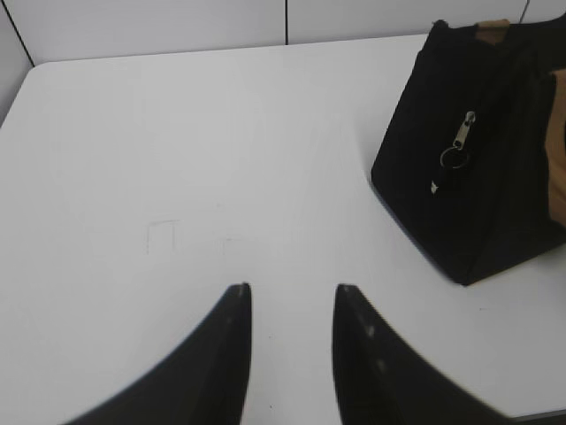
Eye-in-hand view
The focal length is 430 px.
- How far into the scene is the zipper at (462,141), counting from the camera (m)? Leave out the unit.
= 0.314
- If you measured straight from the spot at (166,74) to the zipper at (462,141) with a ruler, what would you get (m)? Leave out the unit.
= 0.463
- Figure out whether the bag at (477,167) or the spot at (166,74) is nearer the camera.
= bag at (477,167)
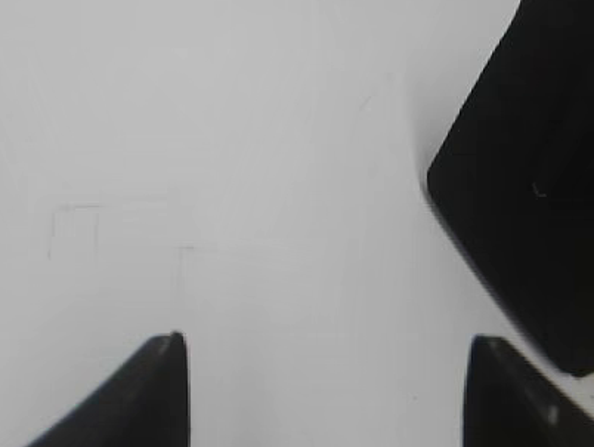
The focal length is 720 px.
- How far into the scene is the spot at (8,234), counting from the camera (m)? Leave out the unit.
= 0.423
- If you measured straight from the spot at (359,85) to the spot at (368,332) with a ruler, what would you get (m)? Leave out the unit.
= 0.211
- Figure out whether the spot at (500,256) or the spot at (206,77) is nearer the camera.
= spot at (500,256)
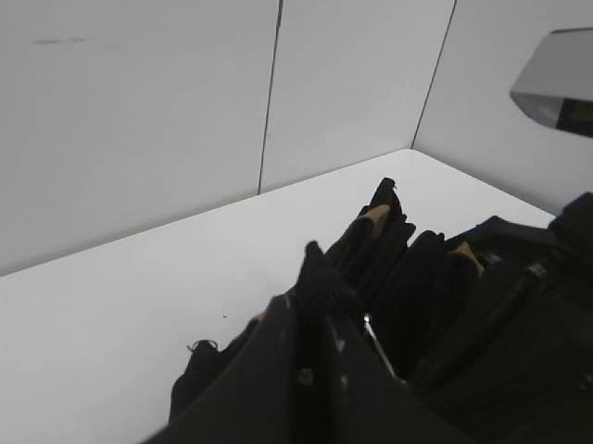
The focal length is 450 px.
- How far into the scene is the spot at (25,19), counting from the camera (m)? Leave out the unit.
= 0.388
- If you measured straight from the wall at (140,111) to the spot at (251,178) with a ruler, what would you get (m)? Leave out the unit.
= 0.200
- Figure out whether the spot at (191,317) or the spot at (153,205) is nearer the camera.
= spot at (191,317)
